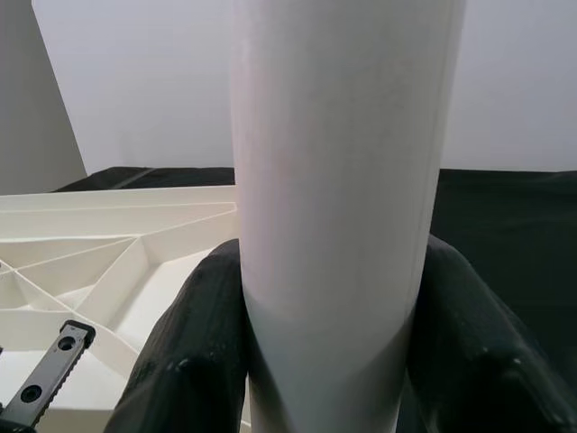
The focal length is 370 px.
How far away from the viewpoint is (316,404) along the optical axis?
0.216ft

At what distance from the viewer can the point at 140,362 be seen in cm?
5.9

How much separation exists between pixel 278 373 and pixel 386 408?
24 millimetres

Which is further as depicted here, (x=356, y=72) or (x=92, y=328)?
(x=92, y=328)

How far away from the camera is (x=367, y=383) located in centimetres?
6.5

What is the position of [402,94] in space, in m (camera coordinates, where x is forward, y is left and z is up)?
(0.052, -0.016, 0.017)

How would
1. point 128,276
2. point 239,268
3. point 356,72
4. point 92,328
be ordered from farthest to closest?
point 128,276 > point 92,328 > point 239,268 > point 356,72

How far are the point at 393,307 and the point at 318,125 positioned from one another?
3.3 centimetres

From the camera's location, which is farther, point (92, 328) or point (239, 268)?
point (92, 328)

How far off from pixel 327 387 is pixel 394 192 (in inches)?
1.43

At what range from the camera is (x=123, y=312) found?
307mm

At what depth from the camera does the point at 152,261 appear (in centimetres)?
38.1

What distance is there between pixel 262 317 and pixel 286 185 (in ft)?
0.08

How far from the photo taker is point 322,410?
0.07 m

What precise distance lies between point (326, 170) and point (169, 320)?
0.118ft

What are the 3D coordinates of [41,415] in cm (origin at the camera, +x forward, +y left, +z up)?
(11.8, 8.1, -6.6)

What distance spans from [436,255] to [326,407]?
0.04 m

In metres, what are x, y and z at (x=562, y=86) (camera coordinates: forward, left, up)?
(0.478, -0.358, 0.166)

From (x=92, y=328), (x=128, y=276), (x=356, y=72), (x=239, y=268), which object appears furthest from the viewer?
(x=128, y=276)

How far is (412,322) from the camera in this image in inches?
2.69

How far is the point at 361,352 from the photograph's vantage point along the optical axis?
0.06 metres

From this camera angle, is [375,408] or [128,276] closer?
[375,408]

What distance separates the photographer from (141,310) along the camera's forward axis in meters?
0.31
